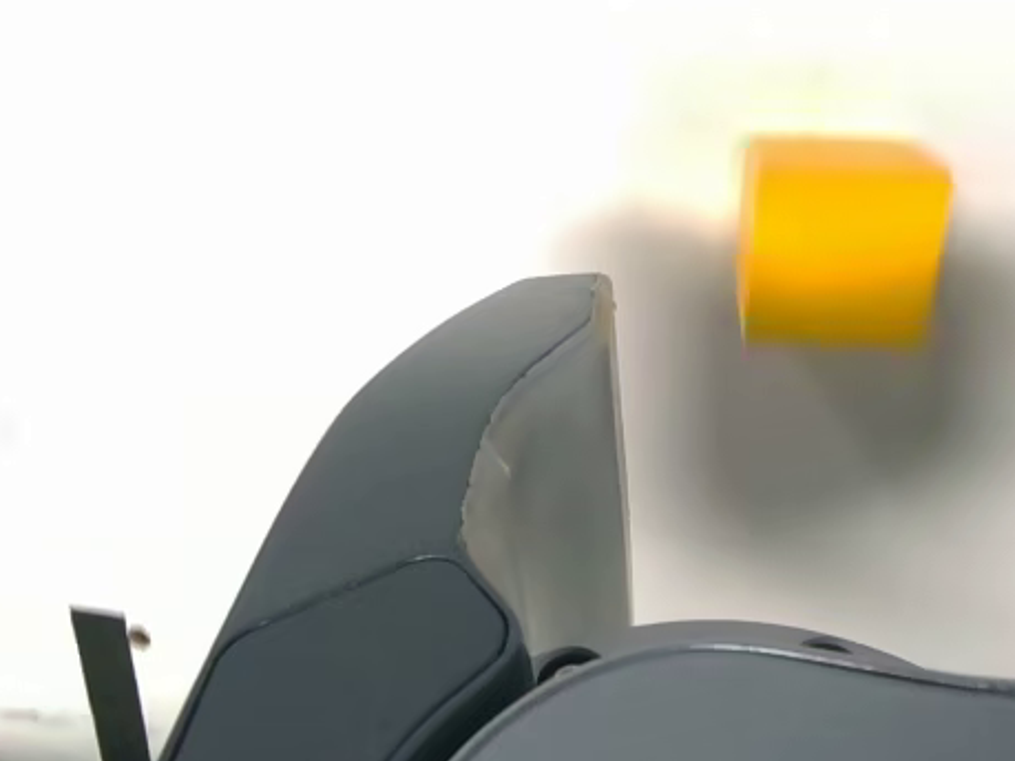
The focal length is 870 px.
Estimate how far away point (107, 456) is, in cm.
27.2
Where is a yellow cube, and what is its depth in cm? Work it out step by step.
Location: (841, 215)
Edges: (739, 237), (943, 244)
Apparent size = sqrt((943 - 739)^2 + (244 - 237)^2) = 204 px
Physical size: about 4.3 cm
Distance = focal length * physical size / apparent size = 870 * 4.3 / 204 = 18.3 cm
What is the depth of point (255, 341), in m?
0.25
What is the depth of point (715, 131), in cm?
21.5
